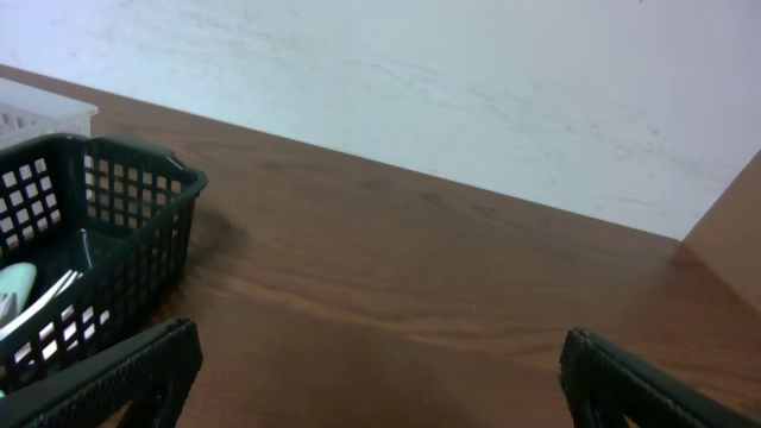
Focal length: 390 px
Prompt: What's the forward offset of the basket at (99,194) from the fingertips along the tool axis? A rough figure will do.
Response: The gripper's remaining advance to be level with the basket at (99,194) is 9 inches.

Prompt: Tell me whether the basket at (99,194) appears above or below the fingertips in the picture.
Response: The basket at (99,194) appears above the fingertips in the picture.

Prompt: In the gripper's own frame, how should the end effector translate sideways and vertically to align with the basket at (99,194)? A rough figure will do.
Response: Aligning the claw with the basket at (99,194) in gripper coordinates takes 9 inches to the left and 2 inches down.

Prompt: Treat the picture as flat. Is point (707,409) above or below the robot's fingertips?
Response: Point (707,409) appears below the robot's fingertips in the picture.

